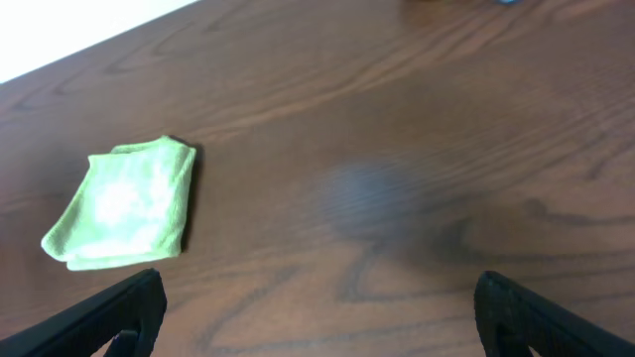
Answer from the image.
(1) Could you estimate how far the point at <160, 16> is from the camera?
(A) 1611 mm
(B) 983 mm
(C) 2639 mm
(D) 600 mm
Solution: D
(2) Camera distance of the point at <309, 239>?
(A) 306 mm
(B) 196 mm
Solution: A
(3) In this picture, how far from the camera is the point at <95, 202>?
(A) 369 mm
(B) 209 mm
Solution: A
(4) Tell me by how much the point at <345, 40> is farther from the camera than the point at <305, 197>.
(A) 197 mm
(B) 98 mm
Solution: B
(5) Let me know the depth of the point at <394, 169>.
(A) 317 mm
(B) 177 mm
Solution: A
(6) What depth would a depth sensor at the camera report for the point at <45, 57>?
(A) 626 mm
(B) 1223 mm
(C) 320 mm
Solution: A
